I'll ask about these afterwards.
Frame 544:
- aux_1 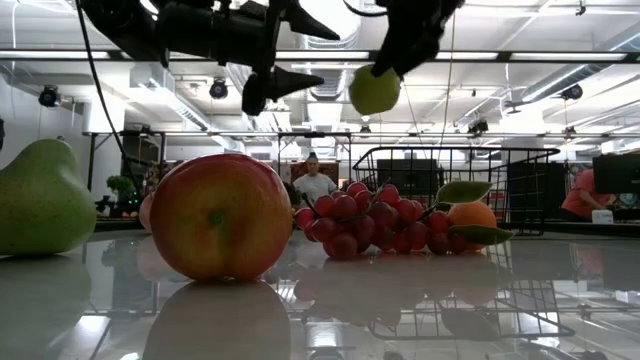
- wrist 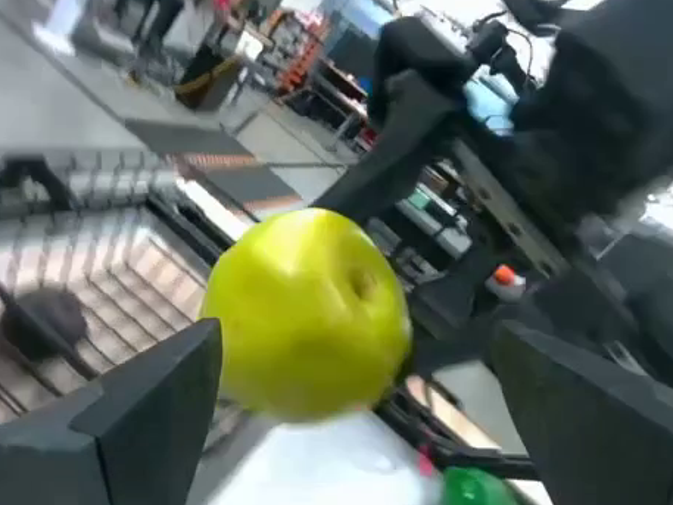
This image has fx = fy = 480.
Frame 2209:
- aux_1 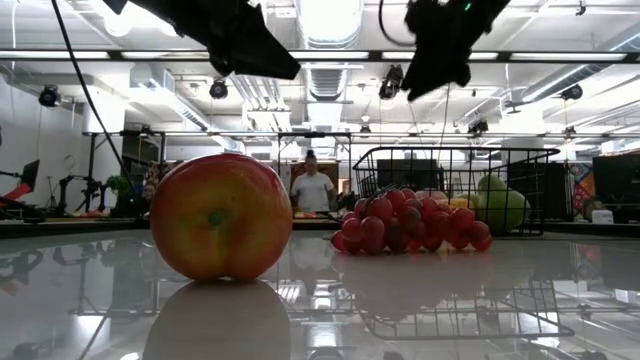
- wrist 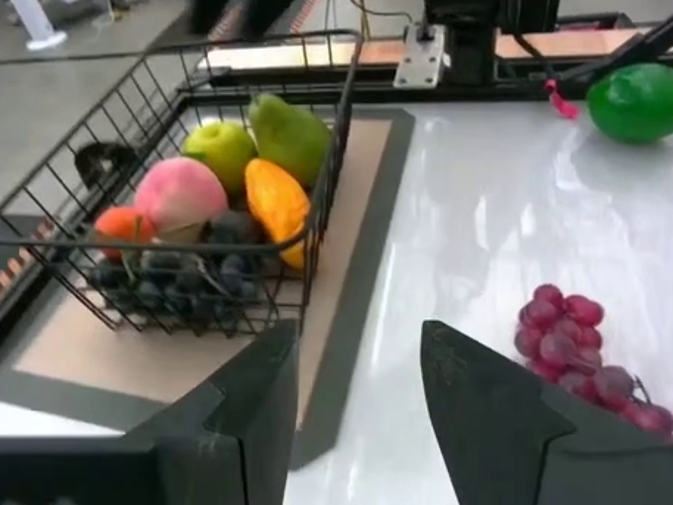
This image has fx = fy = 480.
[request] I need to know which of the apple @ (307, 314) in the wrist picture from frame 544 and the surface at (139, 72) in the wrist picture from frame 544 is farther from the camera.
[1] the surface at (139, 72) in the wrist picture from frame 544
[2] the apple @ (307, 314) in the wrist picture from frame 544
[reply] [1]
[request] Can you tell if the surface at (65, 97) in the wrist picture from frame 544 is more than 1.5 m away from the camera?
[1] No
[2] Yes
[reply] [2]
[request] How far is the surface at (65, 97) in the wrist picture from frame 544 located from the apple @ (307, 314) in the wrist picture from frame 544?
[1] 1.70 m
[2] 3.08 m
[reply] [2]
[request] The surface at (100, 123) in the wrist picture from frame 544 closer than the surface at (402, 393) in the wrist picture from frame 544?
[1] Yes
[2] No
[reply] [2]
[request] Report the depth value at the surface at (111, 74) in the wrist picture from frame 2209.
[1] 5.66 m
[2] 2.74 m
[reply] [2]
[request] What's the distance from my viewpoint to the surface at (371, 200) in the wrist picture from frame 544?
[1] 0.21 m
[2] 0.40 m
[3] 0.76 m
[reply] [1]
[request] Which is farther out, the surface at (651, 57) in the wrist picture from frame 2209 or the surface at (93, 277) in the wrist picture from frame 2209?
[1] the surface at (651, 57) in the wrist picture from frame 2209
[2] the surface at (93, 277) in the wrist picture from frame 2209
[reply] [1]
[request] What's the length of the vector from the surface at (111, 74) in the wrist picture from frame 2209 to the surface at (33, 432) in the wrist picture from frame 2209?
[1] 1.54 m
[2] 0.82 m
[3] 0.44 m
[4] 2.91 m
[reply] [4]
